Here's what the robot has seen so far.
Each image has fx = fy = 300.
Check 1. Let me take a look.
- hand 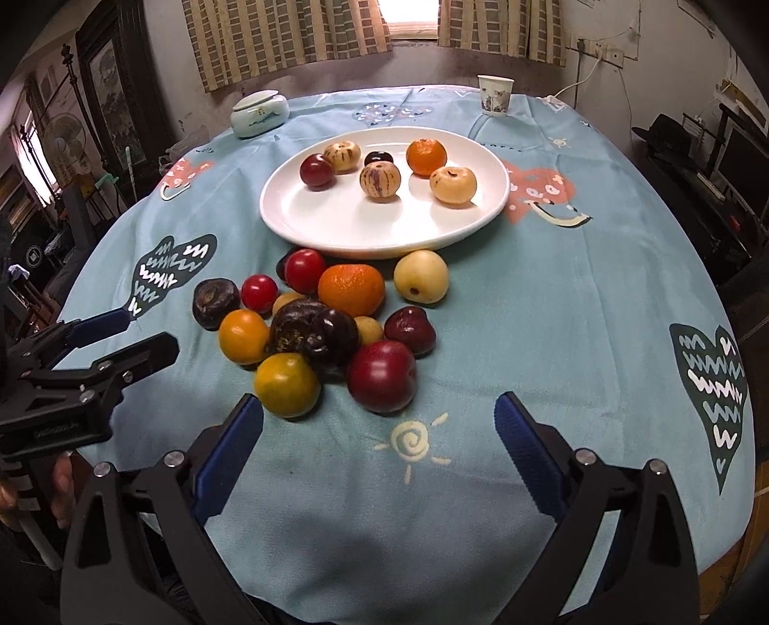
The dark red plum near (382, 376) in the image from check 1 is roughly four centimetres across.
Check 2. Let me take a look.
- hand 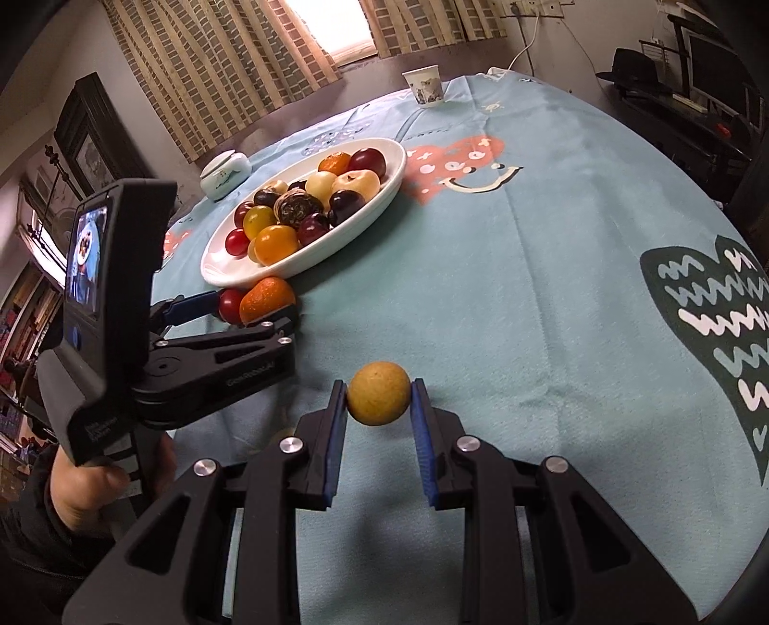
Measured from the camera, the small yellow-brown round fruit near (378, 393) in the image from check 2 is eleven centimetres away.
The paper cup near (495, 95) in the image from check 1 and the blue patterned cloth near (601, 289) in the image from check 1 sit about forty-five centimetres from each other.
